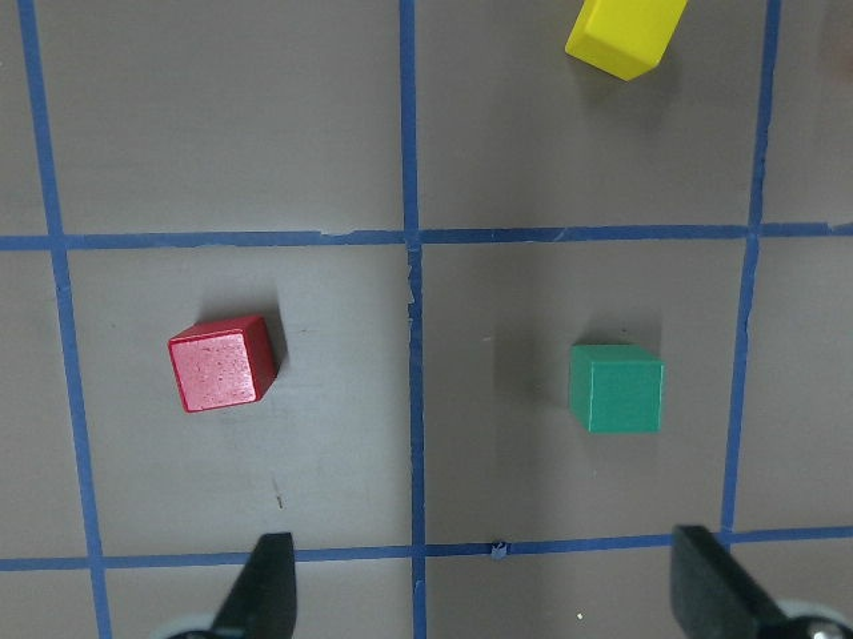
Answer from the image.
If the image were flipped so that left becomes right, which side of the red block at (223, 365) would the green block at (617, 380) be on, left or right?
left
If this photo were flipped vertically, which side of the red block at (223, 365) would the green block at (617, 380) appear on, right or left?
right
